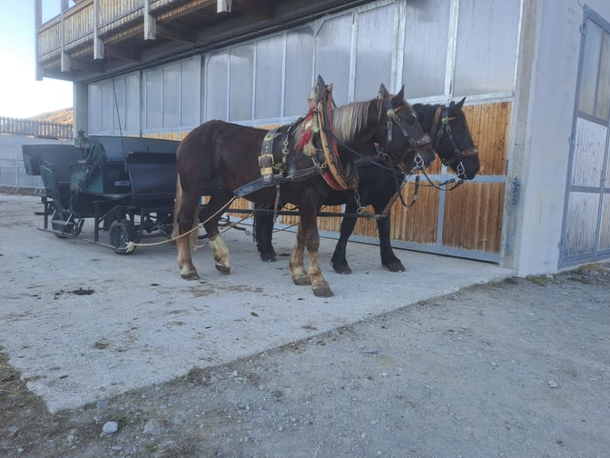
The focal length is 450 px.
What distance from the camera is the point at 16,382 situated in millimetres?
2452

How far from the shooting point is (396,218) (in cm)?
750

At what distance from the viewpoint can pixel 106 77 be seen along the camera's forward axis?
14866 mm

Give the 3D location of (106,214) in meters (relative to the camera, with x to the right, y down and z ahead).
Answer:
(-2.80, -0.20, 6.45)

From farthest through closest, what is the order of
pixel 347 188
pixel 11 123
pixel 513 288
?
pixel 11 123 > pixel 513 288 > pixel 347 188

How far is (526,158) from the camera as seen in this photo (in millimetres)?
5749

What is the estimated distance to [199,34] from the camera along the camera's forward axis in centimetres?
1104

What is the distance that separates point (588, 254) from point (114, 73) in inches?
542

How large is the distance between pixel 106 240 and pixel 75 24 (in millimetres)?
8822

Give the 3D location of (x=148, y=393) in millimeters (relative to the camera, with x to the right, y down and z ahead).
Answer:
(-821, 866, 2384)

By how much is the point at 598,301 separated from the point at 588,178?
2.81 metres

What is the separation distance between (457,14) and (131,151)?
5.24 m

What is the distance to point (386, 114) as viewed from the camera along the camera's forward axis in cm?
426

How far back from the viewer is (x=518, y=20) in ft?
19.8

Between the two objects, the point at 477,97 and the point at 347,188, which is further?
the point at 477,97

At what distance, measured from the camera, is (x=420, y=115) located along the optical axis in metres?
5.01

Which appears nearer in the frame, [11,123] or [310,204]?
[310,204]

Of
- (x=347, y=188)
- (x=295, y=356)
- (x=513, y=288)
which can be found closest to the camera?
(x=295, y=356)

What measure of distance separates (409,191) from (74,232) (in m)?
5.38

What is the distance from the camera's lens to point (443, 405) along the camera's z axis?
7.90 ft

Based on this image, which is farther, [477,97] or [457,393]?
[477,97]

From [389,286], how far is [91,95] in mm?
14888

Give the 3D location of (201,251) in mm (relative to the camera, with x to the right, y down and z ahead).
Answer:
(-1639, 353, 7161)
